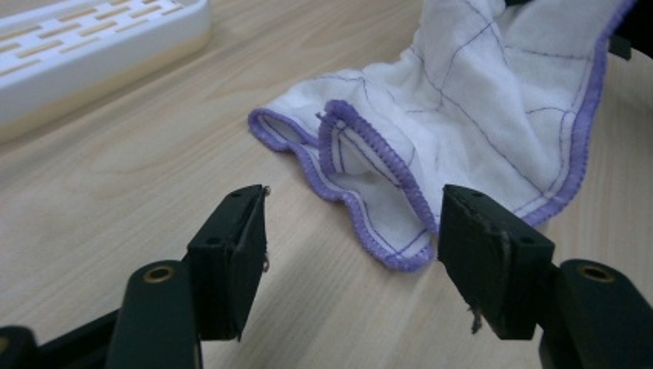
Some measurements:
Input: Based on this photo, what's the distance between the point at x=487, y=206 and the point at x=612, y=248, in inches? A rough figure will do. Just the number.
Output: 6
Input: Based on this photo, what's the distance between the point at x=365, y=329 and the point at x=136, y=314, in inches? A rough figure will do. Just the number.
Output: 4
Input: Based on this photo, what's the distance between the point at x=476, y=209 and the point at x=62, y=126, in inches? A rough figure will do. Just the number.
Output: 7
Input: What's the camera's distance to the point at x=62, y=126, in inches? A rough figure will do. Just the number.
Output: 6
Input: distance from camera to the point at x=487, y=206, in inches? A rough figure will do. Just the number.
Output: 3
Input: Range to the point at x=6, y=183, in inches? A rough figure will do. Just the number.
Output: 5
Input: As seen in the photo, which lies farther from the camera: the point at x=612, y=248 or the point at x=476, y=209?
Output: point at x=612, y=248
